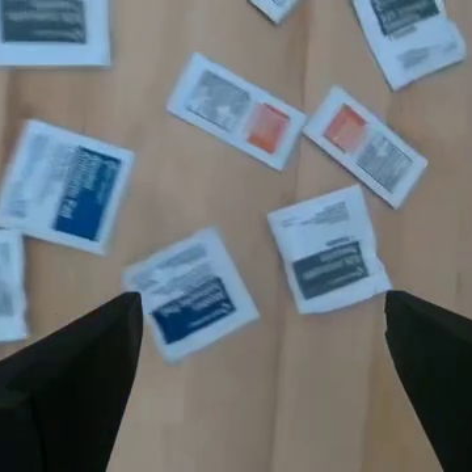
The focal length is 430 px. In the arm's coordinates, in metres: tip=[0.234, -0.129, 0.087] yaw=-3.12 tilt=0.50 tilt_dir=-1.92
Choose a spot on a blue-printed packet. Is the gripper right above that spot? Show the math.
Blue-printed packet: pixel (186, 281)
Where the gripper would land: (213, 302)
Error right in the image ≈ -0.013 m
Error up in the image ≈ 0.010 m
Image right, in the arm's axes = (cos(yaw), sin(yaw)) = (cos(-3.12), sin(-3.12)) = (-1.000, -0.022)
Image up, in the arm's axes = (-sin(yaw), cos(yaw)) = (0.022, -1.000)
Move = error right × image right + error up × image up = -0.013 × (-1.000, -0.022) + 0.010 × (0.022, -1.000) = (0.013, -0.010) m
Goal = tip + move = (0.234, -0.129) + (0.013, -0.010) = (0.247, -0.139) m
Distance to move = √(0.013² + (-0.010)²) = 0.016 m
Lined up (within 0.02 m)? 0.016 < 0.02, so yes
